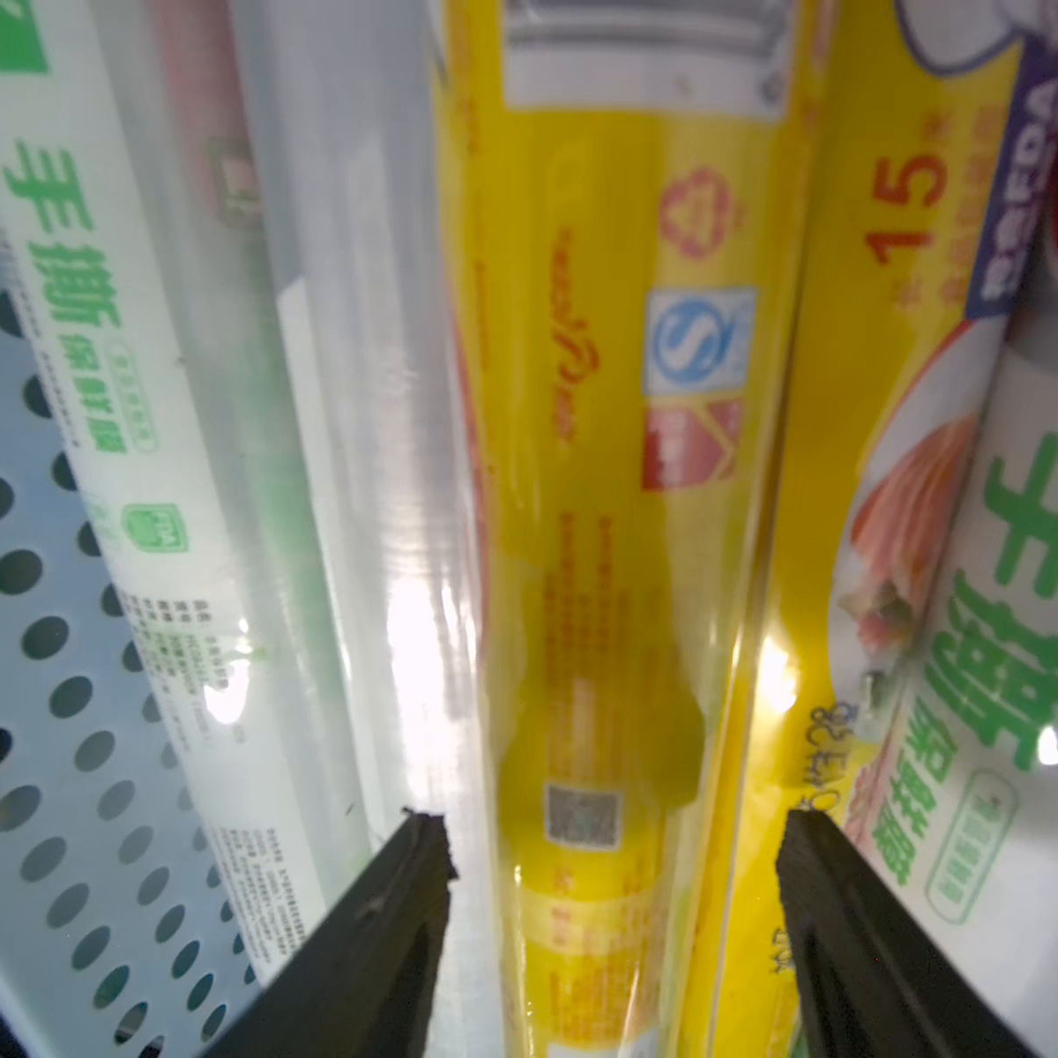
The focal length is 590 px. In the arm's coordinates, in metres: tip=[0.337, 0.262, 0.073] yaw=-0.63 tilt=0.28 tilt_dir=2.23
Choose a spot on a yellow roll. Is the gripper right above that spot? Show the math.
Yellow roll: at (599, 550)
Spot straight below the gripper: (624, 865)
Error right in the picture ~ -0.002 m
Error up in the picture ~ 0.054 m
Picture right, in the arm's axes = (cos(yaw), sin(yaw)) = (cos(-0.63), sin(-0.63)) = (0.808, -0.589)
Picture up, in the arm's axes = (-sin(yaw), cos(yaw)) = (0.589, 0.808)
Move = error right * picture right + error up * picture up = -0.002 * (0.808, -0.589) + 0.054 * (0.589, 0.808) = (0.030, 0.045) m
Goal = tip + move = (0.337, 0.262) + (0.030, 0.045) = (0.367, 0.307) m
Length of the move = sqrt(0.030**2 + 0.045**2) = 0.054 m
Lined up (within 0.02 m)? 0.054 >= 0.02, so no
